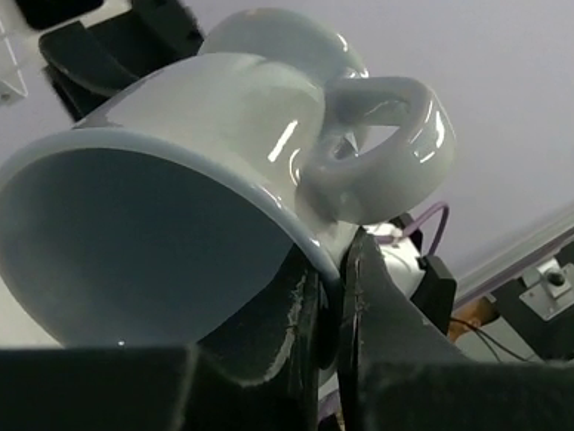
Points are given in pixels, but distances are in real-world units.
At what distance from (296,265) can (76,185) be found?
6.5 cm

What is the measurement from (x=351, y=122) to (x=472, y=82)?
0.703 meters

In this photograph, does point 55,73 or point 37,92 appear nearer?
point 55,73

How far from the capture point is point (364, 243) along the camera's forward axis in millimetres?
136

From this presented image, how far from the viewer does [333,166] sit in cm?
13.3

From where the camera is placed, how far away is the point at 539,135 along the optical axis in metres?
0.852

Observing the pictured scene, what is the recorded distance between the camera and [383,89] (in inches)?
5.98

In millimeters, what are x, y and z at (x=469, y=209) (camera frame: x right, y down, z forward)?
(291, -9, 894)

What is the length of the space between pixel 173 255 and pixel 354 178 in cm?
6.8

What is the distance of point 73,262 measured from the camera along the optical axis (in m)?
0.161

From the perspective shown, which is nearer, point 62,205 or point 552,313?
point 62,205

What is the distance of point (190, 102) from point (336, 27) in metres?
0.643

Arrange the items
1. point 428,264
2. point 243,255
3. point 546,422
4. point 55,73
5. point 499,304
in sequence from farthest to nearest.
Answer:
point 499,304 > point 428,264 > point 55,73 > point 243,255 > point 546,422

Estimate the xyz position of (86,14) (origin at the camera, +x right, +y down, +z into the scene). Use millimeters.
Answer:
(-104, -105, 309)

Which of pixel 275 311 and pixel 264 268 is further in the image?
pixel 264 268

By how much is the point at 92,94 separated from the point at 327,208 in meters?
0.172

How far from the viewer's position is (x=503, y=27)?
76.5 centimetres

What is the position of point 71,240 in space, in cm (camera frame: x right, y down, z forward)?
(-5.5, 0.6, 15.9)

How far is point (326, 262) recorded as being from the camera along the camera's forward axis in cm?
12.0

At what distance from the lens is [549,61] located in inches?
31.38

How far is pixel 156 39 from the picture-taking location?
0.285 m

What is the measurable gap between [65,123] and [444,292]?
51.1cm

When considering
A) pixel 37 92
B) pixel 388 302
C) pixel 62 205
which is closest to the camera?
pixel 388 302
